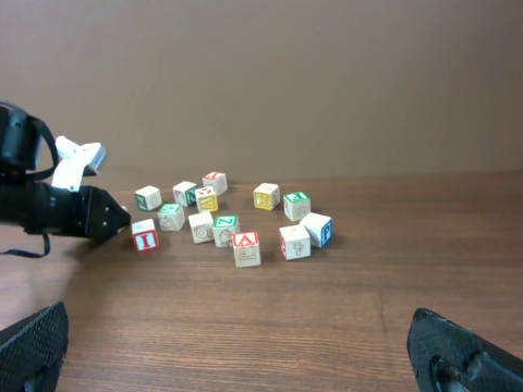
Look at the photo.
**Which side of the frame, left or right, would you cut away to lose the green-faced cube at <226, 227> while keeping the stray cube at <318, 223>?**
left

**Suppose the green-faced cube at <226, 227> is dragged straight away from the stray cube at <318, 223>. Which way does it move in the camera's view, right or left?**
left

